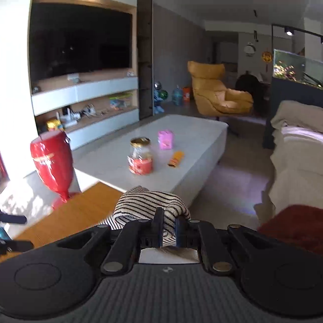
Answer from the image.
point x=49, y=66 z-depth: 152.9 cm.
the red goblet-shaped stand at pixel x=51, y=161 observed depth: 89.5 cm.
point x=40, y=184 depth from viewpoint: 140.1 cm.
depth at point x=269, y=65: 417.7 cm.
